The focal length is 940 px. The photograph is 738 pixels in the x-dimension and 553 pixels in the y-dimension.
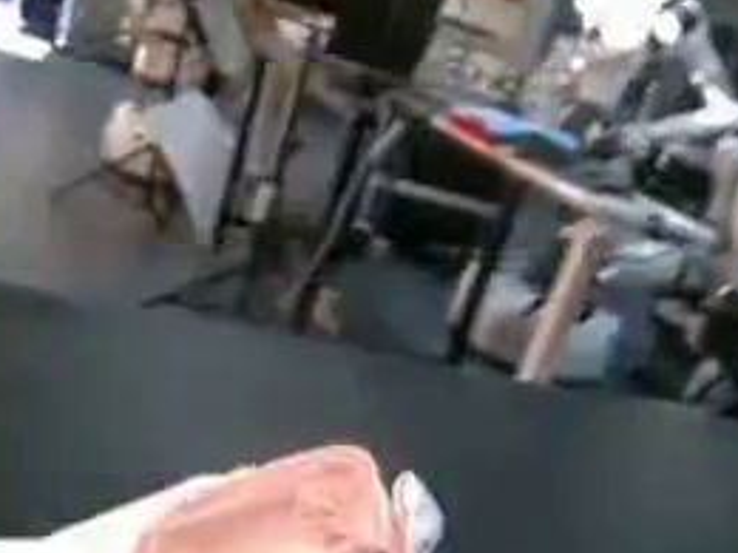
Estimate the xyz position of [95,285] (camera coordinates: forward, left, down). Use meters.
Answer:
(2.770, 0.810, 0.028)

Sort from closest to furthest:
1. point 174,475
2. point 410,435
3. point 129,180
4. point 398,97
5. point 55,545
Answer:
point 55,545 → point 174,475 → point 410,435 → point 398,97 → point 129,180

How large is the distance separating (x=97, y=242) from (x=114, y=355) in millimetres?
2683

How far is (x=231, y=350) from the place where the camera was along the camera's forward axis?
2.006 ft

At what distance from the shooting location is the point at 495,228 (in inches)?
105.66

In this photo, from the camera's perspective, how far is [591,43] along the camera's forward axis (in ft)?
10.419

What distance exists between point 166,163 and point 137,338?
2.998 metres

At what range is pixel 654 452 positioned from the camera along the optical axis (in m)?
0.677

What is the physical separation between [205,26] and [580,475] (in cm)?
362.5

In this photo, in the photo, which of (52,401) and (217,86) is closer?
(52,401)

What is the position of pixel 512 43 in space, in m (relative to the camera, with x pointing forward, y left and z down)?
(7.804, -1.165, -1.877)

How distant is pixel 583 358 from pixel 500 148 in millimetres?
1429

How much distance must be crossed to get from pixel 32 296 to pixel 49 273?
2.264 metres

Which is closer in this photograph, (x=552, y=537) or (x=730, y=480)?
(x=552, y=537)

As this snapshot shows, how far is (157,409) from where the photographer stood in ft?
1.668

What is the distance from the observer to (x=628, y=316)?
11.621 feet

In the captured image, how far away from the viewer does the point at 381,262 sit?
4016mm

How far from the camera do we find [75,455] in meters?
0.443

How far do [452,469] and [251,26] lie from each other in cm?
363.6

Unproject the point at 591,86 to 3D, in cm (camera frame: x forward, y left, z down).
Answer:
(317.2, -73.9, -62.5)

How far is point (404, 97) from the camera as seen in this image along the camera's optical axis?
7.915ft

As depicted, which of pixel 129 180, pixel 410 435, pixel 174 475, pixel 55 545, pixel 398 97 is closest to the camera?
pixel 55 545
